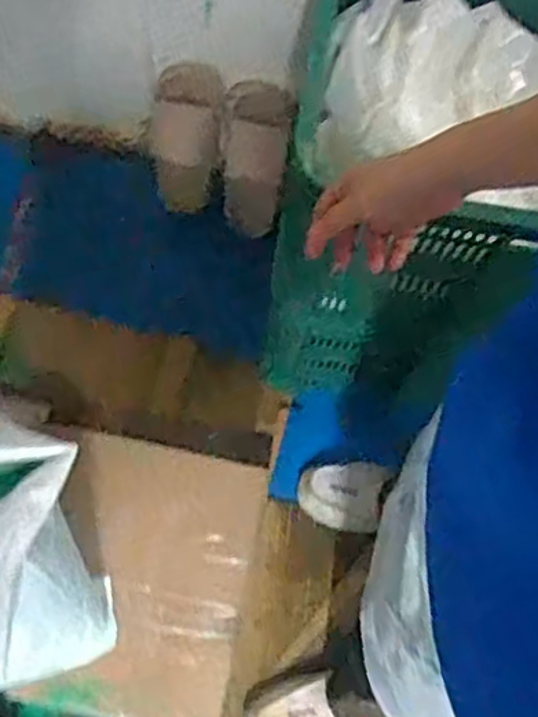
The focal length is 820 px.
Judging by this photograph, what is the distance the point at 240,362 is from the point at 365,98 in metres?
0.583

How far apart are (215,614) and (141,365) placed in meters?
0.707

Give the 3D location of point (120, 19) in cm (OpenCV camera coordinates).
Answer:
(-23.4, -53.2, 128.9)

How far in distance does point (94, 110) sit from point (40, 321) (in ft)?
1.292

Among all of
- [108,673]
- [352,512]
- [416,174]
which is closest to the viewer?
[416,174]

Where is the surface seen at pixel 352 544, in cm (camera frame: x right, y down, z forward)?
(12.2, 27.2, 121.2)

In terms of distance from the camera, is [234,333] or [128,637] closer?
[128,637]

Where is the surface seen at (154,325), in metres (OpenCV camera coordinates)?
(-0.188, -0.054, 1.346)

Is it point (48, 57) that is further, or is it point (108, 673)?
point (48, 57)

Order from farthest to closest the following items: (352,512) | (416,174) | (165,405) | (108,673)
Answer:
(165,405) → (352,512) → (108,673) → (416,174)

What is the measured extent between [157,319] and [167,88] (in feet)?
1.182

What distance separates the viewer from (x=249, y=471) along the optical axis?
733 millimetres

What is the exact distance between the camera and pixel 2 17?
1247mm

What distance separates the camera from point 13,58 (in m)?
1.333

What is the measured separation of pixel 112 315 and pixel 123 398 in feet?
0.439

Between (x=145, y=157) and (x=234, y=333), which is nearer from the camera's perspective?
(x=145, y=157)

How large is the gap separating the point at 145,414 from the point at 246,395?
0.576 feet

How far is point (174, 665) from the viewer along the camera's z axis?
2.182 feet

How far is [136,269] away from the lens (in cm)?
131.7

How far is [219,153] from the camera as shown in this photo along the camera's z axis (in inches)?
49.68

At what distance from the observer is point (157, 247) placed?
1.329m

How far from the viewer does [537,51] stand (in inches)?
38.35

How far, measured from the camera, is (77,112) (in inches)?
55.42
